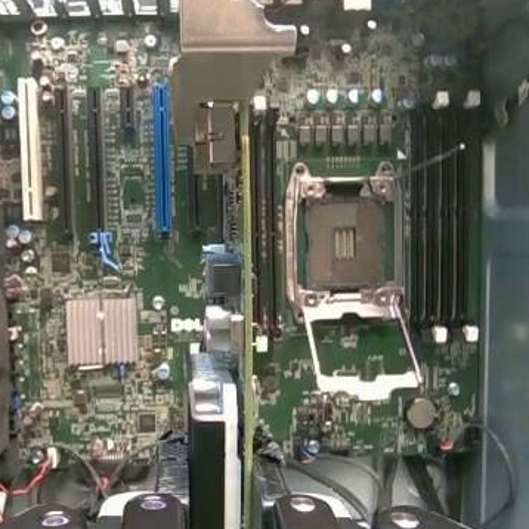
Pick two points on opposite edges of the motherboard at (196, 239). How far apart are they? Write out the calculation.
Actual span ≈ 30.4 cm
Endpoints: (8, 259), (478, 210)
Apparent span = sqrt((478 - 8)^2 + (259 - 210)^2) = 473 px
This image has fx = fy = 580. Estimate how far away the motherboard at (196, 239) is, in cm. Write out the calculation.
Depth = focal length * actual span / apparent span = 580 * 30.4 / 473 = 37.3 cm
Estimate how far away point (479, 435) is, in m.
0.38
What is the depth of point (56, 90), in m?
0.36
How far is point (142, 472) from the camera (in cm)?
38.3
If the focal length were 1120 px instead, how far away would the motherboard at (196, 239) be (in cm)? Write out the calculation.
Depth = focal length * actual span / apparent span = 1120 * 30.4 / 473 = 72.0 cm
